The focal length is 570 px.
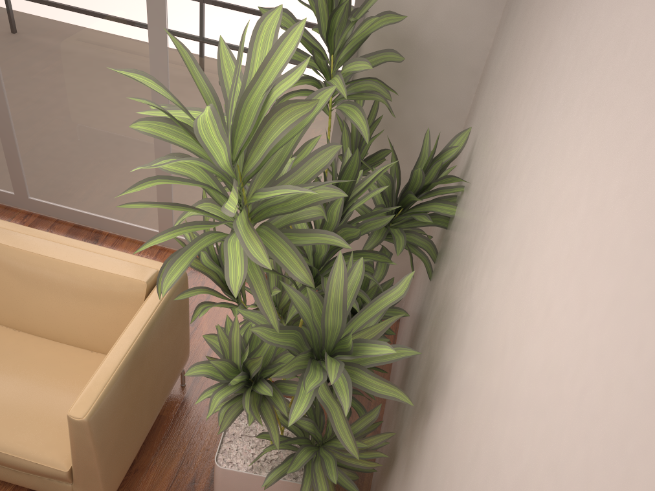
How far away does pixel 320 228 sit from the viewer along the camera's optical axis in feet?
6.81

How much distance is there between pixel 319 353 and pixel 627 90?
3.43 ft

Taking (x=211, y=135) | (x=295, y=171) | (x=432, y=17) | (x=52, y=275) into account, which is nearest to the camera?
(x=211, y=135)

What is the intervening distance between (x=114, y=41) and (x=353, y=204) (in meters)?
1.81

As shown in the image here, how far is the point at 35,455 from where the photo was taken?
2.12 meters

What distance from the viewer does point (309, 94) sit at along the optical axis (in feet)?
8.14

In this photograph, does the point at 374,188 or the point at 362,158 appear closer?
the point at 374,188

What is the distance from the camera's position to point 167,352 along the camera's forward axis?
253 centimetres

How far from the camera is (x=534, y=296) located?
98cm

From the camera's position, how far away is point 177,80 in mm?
3147

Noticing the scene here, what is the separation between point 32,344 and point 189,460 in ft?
2.94

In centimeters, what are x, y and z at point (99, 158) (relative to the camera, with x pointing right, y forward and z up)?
(-139, 355, 53)

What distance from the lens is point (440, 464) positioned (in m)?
1.33

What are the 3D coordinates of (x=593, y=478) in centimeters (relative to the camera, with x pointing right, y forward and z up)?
(28, 59, -25)

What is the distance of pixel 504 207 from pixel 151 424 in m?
1.90

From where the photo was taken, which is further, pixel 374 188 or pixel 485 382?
pixel 374 188

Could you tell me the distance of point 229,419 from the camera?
76.6 inches

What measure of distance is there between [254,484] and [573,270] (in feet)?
6.34

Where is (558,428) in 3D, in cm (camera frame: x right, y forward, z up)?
(30, 72, -23)

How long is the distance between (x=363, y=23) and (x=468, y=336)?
52.4 inches

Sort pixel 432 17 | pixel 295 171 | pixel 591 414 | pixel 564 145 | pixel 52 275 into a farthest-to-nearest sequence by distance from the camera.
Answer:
pixel 432 17 → pixel 52 275 → pixel 295 171 → pixel 564 145 → pixel 591 414

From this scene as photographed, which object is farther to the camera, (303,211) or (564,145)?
(303,211)

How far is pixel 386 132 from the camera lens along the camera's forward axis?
307 cm
